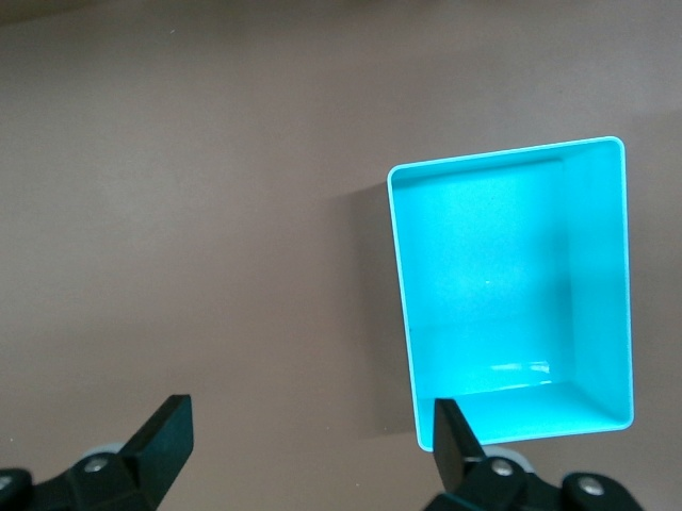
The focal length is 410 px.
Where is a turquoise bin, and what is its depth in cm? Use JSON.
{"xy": [509, 238], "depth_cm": 53.2}
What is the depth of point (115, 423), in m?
0.579
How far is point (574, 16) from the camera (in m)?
0.495
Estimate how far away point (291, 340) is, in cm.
55.7
